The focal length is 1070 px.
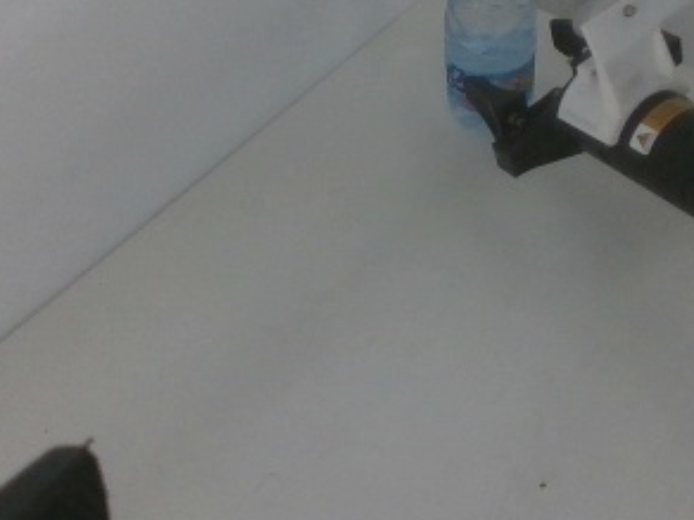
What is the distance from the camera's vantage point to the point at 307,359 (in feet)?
2.285

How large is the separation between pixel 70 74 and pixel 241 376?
0.714 ft

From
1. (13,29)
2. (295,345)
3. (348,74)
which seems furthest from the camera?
(348,74)

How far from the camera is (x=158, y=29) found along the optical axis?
0.716 metres

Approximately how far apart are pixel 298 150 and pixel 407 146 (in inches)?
3.37

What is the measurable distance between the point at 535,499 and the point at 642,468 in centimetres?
6.3

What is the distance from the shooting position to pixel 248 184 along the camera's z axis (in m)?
0.814

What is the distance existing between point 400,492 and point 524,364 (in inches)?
4.43

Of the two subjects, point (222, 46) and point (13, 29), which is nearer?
point (13, 29)

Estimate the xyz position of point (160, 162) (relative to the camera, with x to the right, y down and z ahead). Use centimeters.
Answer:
(-13.3, -7.0, 77.8)

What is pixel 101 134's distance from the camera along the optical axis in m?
0.721

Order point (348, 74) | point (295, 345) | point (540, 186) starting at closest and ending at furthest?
point (295, 345) < point (540, 186) < point (348, 74)

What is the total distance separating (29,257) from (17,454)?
5.09 inches

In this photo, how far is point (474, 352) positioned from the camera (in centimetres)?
67.6

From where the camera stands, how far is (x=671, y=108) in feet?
1.997

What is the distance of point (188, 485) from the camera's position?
65.2 centimetres

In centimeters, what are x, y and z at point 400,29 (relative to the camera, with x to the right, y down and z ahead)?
(4.5, -19.5, 90.6)

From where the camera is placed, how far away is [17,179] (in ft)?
2.251

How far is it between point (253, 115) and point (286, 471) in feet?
0.991

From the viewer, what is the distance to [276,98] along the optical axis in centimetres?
83.9

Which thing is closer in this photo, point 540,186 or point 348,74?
point 540,186

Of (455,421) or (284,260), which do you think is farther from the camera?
(284,260)

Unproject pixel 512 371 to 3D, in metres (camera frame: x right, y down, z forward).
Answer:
(0.102, 0.069, 0.662)
